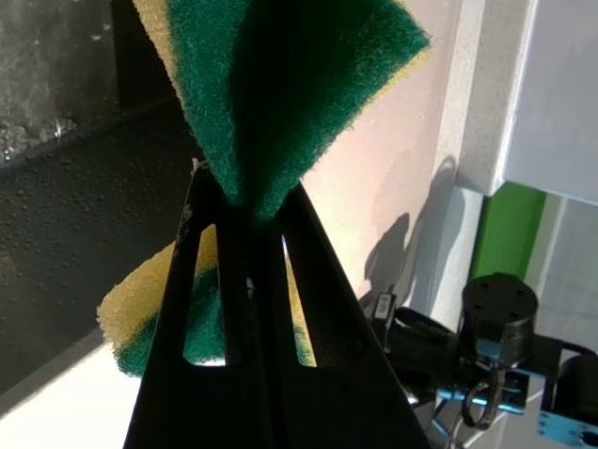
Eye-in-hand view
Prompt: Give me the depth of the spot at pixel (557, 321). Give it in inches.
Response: About 46.3 inches

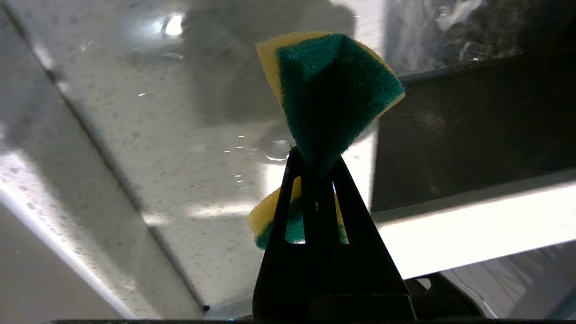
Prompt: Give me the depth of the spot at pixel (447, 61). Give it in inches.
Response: About 14.7 inches

